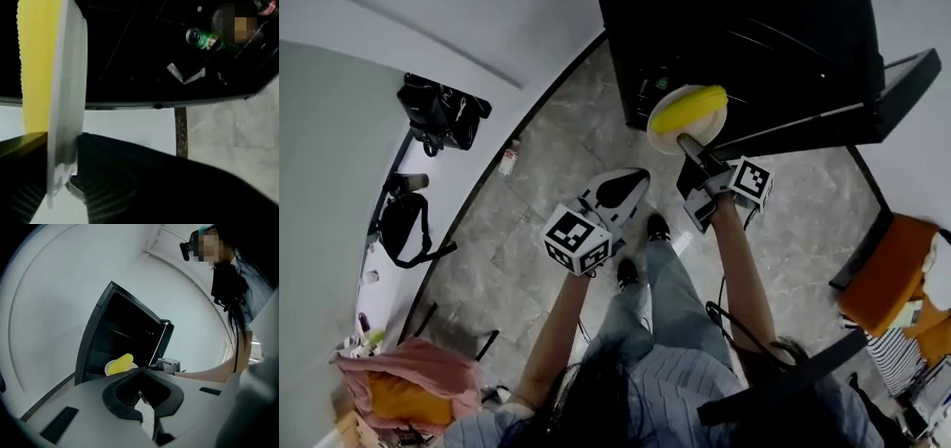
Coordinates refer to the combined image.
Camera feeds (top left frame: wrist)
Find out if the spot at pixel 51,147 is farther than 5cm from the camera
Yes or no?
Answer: yes
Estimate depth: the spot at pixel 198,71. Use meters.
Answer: About 0.422m.
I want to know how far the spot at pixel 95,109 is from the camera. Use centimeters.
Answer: Roughly 30.7cm from the viewpoint.
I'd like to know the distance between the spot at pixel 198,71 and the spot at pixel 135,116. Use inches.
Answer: Somewhere around 18.0in.
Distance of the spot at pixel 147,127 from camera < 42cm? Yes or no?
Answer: no
